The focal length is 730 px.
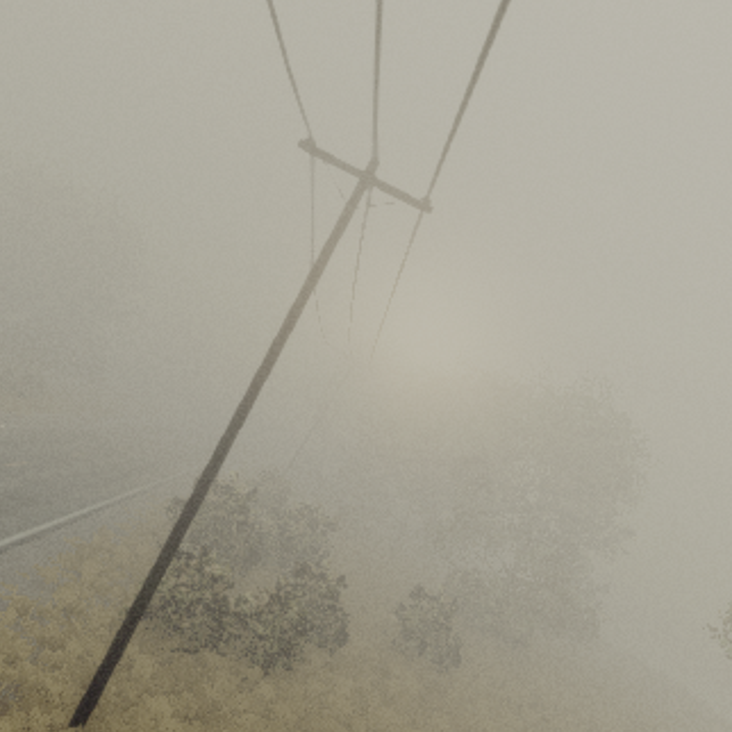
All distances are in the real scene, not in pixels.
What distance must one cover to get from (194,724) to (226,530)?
1239 centimetres

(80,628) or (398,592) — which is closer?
(80,628)

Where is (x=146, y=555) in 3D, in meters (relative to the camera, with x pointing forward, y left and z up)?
(25.61, 7.50, -6.60)

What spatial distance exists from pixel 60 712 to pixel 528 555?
89.6 feet

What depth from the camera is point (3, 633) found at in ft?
49.5

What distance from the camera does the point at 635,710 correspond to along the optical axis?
34603 mm

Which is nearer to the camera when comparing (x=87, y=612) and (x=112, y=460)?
(x=87, y=612)

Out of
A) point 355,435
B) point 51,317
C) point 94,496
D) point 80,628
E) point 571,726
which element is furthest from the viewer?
point 355,435

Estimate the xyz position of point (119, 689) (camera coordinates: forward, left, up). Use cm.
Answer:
(1593, 524, -698)

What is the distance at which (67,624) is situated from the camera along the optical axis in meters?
17.2

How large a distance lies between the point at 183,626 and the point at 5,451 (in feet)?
55.3

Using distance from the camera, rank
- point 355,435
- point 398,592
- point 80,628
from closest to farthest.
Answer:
point 80,628
point 398,592
point 355,435

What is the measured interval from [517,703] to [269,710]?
1241 cm

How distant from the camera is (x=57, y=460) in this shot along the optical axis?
33.9 metres

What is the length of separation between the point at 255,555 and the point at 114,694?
12.0m

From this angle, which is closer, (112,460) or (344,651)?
(344,651)

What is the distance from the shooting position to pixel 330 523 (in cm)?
3347
